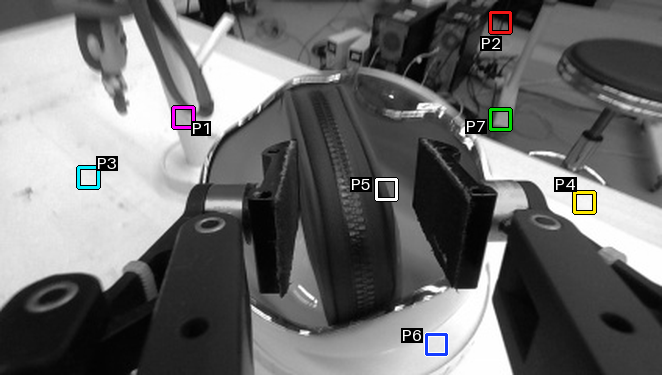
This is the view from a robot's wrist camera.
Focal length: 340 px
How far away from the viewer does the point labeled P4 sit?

~291 mm

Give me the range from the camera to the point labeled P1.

~234 mm

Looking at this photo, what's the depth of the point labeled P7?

~1412 mm

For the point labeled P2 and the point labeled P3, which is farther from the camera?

the point labeled P2

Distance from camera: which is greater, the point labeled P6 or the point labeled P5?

the point labeled P6

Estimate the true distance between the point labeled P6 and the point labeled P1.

~211 mm

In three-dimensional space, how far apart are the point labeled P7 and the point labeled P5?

~1494 mm

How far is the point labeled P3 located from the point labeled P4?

~413 mm

